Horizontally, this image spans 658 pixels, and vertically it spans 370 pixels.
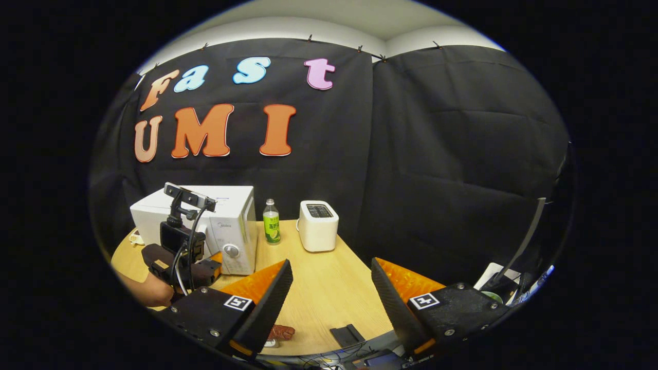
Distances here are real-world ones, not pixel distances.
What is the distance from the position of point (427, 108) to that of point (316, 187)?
749 millimetres

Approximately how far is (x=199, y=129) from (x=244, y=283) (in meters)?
0.859

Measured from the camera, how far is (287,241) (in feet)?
2.021

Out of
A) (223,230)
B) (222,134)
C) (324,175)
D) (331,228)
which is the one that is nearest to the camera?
(223,230)

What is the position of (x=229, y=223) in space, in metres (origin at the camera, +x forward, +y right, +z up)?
(0.322, -0.236, -0.091)

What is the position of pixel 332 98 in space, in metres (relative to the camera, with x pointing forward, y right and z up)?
(0.773, 0.015, 0.562)

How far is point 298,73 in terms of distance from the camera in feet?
2.168

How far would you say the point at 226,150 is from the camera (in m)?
0.657

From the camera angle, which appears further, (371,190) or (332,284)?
(371,190)

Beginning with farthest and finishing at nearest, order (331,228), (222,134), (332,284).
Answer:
1. (222,134)
2. (331,228)
3. (332,284)

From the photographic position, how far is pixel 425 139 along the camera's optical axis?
62.8cm

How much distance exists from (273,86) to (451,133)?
87.7cm

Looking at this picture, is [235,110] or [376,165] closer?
[235,110]

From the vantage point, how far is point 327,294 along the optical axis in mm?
362

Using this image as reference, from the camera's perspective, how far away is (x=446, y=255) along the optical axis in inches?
20.84

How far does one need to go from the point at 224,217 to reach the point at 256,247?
29.7 cm

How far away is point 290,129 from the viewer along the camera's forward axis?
2.449 ft

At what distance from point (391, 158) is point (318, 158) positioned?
1.259ft

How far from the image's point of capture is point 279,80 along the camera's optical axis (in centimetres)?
64.1

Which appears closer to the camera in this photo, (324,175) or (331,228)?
(331,228)

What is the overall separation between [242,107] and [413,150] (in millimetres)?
864

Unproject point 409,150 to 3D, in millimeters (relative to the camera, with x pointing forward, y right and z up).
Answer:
(707, 387, 208)

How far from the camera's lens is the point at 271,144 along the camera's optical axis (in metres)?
0.736
